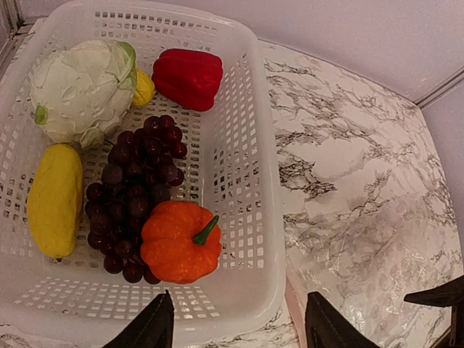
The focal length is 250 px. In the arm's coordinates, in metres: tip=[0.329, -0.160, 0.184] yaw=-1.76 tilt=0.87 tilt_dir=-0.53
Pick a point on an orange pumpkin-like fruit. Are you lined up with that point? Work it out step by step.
Orange pumpkin-like fruit: pixel (180, 243)
Where the gripper would land, going straight down: (185, 285)
Error right in the picture ≈ -0.011 m
Error up in the picture ≈ 0.038 m
Picture right, in the arm's axes = (cos(yaw), sin(yaw)) = (cos(-1.76), sin(-1.76)) = (-0.188, -0.982)
Picture up, in the arm's axes = (-sin(yaw), cos(yaw)) = (0.982, -0.188)
Move = error right × picture right + error up × picture up = -0.011 × (-0.188, -0.982) + 0.038 × (0.982, -0.188) = (0.039, 0.004) m
Goal = tip + move = (0.329, -0.160) + (0.039, 0.004) = (0.368, -0.156) m
Length of the move = √(0.039² + 0.004²) = 0.039 m
Lined up (within 0.02 m)? 0.039 ≥ 0.02, so no
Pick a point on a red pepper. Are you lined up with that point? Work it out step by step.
Red pepper: pixel (188, 78)
Where the gripper would land, going straight down: (185, 285)
Error right in the picture ≈ -0.016 m
Error up in the picture ≈ 0.225 m
Picture right, in the arm's axes = (cos(yaw), sin(yaw)) = (cos(-1.76), sin(-1.76)) = (-0.188, -0.982)
Picture up, in the arm's axes = (-sin(yaw), cos(yaw)) = (0.982, -0.188)
Move = error right × picture right + error up × picture up = -0.016 × (-0.188, -0.982) + 0.225 × (0.982, -0.188) = (0.224, -0.027) m
Goal = tip + move = (0.329, -0.160) + (0.224, -0.027) = (0.553, -0.187) m
Length of the move = √(0.224² + (-0.027)²) = 0.226 m
Lined up (within 0.02 m)? 0.226 ≥ 0.02, so no
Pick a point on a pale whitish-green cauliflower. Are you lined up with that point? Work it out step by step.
Pale whitish-green cauliflower: pixel (79, 90)
Where the gripper would land, going straight down: (185, 285)
Error right in the picture ≈ -0.120 m
Error up in the picture ≈ 0.158 m
Picture right, in the arm's axes = (cos(yaw), sin(yaw)) = (cos(-1.76), sin(-1.76)) = (-0.188, -0.982)
Picture up, in the arm's axes = (-sin(yaw), cos(yaw)) = (0.982, -0.188)
Move = error right × picture right + error up × picture up = -0.120 × (-0.188, -0.982) + 0.158 × (0.982, -0.188) = (0.178, 0.088) m
Goal = tip + move = (0.329, -0.160) + (0.178, 0.088) = (0.507, -0.072) m
Length of the move = √(0.178² + 0.088²) = 0.199 m
Lined up (within 0.02 m)? 0.199 ≥ 0.02, so no
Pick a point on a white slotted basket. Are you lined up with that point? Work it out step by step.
White slotted basket: pixel (250, 109)
Where the gripper would land, going straight down: (185, 285)
Error right in the picture ≈ 0.050 m
Error up in the picture ≈ 0.175 m
Picture right, in the arm's axes = (cos(yaw), sin(yaw)) = (cos(-1.76), sin(-1.76)) = (-0.188, -0.982)
Picture up, in the arm's axes = (-sin(yaw), cos(yaw)) = (0.982, -0.188)
Move = error right × picture right + error up × picture up = 0.050 × (-0.188, -0.982) + 0.175 × (0.982, -0.188) = (0.162, -0.082) m
Goal = tip + move = (0.329, -0.160) + (0.162, -0.082) = (0.491, -0.242) m
Length of the move = √(0.162² + (-0.082)²) = 0.182 m
Lined up (within 0.02 m)? 0.182 ≥ 0.02, so no
